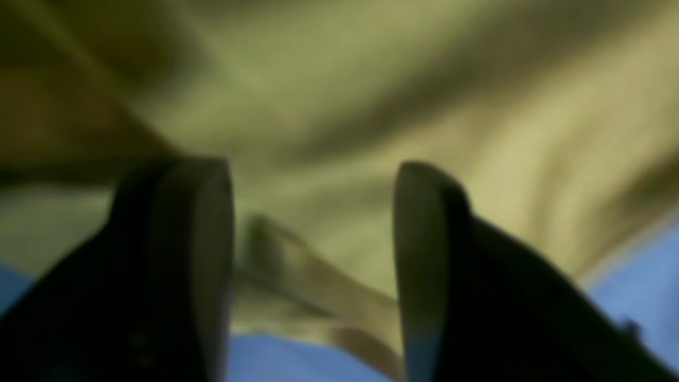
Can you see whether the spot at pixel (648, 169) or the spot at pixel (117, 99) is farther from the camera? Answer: The spot at pixel (648, 169) lies farther out.
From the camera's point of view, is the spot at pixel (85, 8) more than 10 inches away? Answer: no
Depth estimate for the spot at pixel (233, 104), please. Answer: The depth is 5.7 inches.
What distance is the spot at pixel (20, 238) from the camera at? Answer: Somewhere near 5.5 inches.
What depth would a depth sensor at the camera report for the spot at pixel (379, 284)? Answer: The depth is 7.4 inches.
